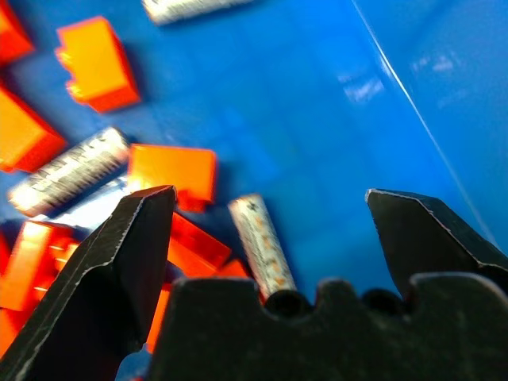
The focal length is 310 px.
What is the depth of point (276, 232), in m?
0.135
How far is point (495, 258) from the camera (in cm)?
6.1
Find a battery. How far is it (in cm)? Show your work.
Location: (248, 209)
Opposite edges: (245, 251), (277, 239)
Size in the image = √((277 - 245)² + (251 - 239)²) = 34 px
Actual size ≈ 1.4 cm
Depth = focal length × actual size / size in the image = 310 × 1.4 / 34 = 12.8 cm
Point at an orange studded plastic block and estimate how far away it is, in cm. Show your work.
Location: (186, 168)
Opposite edges: (128, 175), (214, 181)
Size in the image = √((214 - 128)² + (181 - 175)²) = 86 px
Actual size ≈ 3.3 cm
Depth = focal length × actual size / size in the image = 310 × 3.3 / 86 = 11.9 cm
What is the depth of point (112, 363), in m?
0.064
